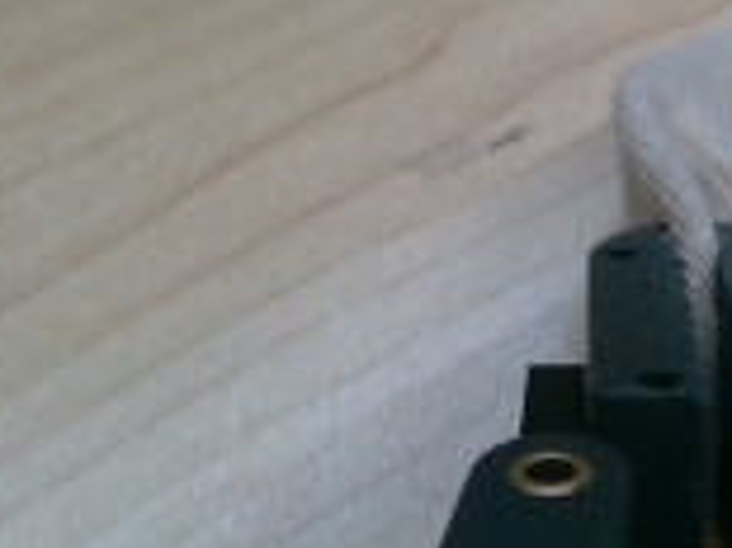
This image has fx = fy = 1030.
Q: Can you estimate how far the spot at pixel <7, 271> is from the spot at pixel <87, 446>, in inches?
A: 1 in.
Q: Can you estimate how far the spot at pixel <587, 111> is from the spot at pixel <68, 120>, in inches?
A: 3 in.
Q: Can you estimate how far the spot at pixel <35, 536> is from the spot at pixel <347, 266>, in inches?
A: 2 in.
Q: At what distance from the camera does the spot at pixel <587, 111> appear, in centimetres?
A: 15 cm.
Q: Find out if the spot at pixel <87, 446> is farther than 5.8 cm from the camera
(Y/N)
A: Y.
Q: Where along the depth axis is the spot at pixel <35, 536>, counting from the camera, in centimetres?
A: 12 cm.
